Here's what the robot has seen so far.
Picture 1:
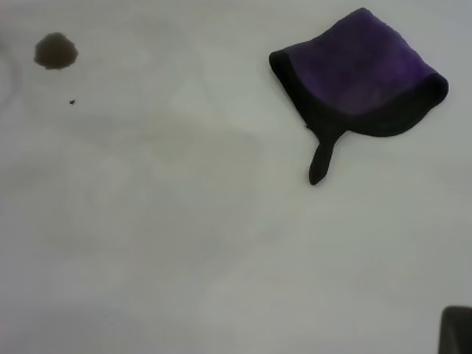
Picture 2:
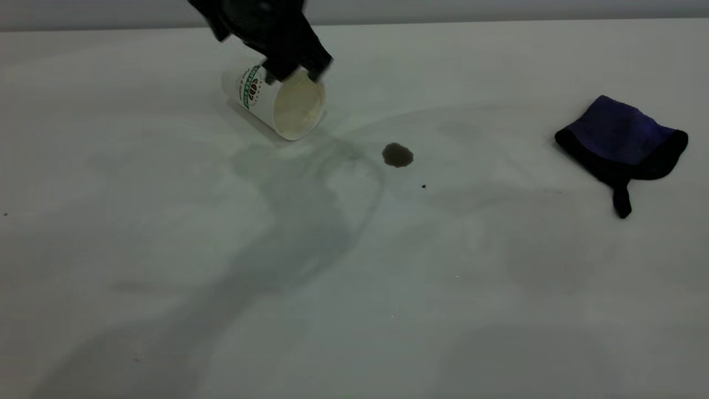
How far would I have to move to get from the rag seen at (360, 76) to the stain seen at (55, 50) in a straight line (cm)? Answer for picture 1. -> 26.7 cm
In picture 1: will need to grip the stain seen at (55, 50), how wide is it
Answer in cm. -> 3.3 cm
